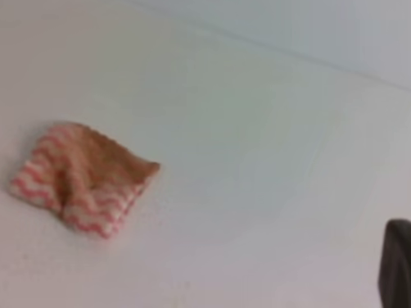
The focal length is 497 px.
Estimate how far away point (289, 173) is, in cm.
53.7
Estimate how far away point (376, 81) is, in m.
0.672
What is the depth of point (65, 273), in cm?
40.5
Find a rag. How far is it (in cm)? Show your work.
Location: (83, 177)
Opposite edges: (32, 148), (132, 206)
Size in pixels = sqrt((132 - 32)**2 + (206 - 148)**2) = 116 px
True size ~ 10.3 cm
Depth = focal length * true size / size in pixels = 497 * 10.3 / 116 = 44.1 cm
